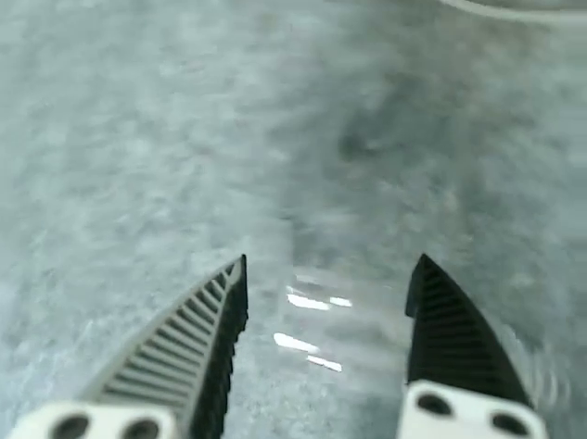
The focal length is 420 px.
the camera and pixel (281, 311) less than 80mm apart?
No.
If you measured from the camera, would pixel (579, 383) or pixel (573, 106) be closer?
Pixel (573, 106).
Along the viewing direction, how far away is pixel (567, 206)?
158mm.
